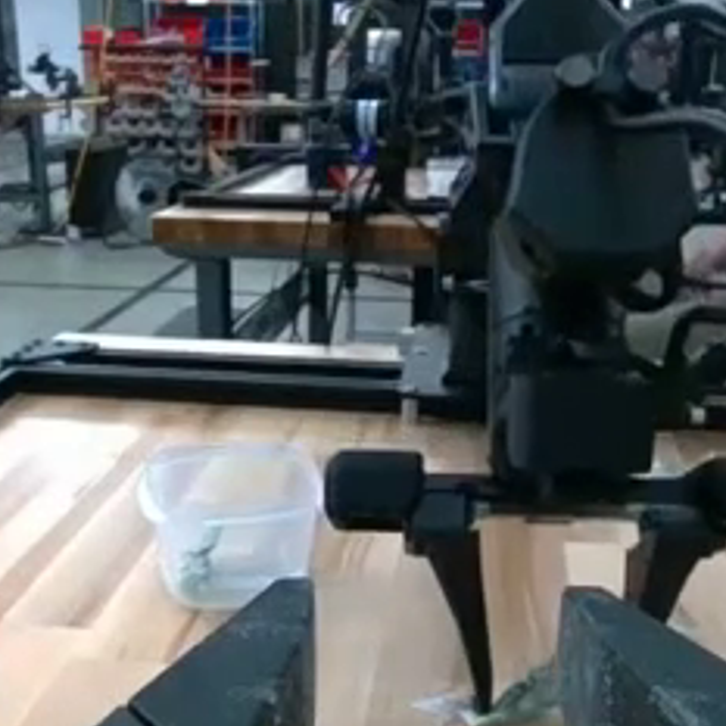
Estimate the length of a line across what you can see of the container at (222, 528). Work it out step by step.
Actual span ≈ 7.5 cm
Edge pixels: (154, 526), (313, 526)
Span in the image = 313 - 154 = 159 px
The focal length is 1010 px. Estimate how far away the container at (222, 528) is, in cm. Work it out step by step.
Distance from the camera = focal length × actual span / span in the image = 1010 × 7.5 / 159 = 47.6 cm
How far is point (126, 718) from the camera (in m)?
0.075
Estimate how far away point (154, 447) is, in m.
0.698
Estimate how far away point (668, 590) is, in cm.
39.7
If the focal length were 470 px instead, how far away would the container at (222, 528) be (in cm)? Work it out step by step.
Distance from the camera = focal length × actual span / span in the image = 470 × 7.5 / 159 = 22.2 cm
